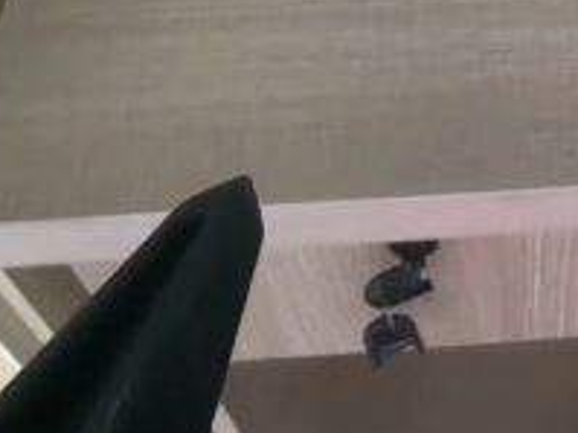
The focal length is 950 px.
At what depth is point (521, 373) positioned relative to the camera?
0.961 m

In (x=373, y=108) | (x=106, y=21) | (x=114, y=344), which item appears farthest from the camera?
(x=106, y=21)

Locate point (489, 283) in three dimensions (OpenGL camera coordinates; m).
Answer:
(0.093, -0.032, -0.447)

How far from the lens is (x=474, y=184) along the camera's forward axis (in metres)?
0.375

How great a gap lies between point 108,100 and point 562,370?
0.652 metres

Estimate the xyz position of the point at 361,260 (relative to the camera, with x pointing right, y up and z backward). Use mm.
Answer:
(33, -20, -432)

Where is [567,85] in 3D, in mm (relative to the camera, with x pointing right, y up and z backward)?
(117, 55, -398)

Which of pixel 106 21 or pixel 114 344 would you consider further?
pixel 106 21

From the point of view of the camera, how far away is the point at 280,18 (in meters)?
0.451

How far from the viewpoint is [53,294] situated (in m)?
0.508

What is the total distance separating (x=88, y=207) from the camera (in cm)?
40.6

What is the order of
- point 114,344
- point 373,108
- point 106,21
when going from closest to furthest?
point 114,344, point 373,108, point 106,21

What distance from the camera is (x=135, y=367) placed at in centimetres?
9.8

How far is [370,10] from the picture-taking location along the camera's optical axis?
44.5 centimetres

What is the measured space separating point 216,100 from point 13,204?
0.289 ft

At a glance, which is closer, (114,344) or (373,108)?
(114,344)

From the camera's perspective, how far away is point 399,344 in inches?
17.59

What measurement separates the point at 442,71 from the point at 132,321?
32.7 centimetres

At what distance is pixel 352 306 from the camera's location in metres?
0.469

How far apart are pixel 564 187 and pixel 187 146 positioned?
6.04 inches

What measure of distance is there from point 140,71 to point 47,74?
39mm

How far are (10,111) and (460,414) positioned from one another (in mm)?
625
